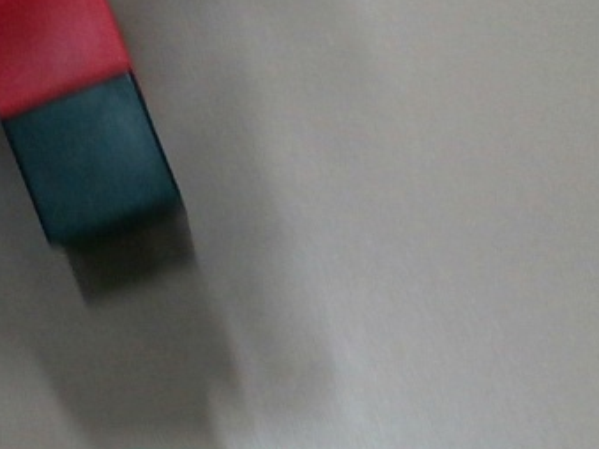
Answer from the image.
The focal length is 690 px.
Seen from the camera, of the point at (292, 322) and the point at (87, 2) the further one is the point at (292, 322).
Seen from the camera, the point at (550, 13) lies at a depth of 22 cm.
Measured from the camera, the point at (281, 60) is 21 cm away.
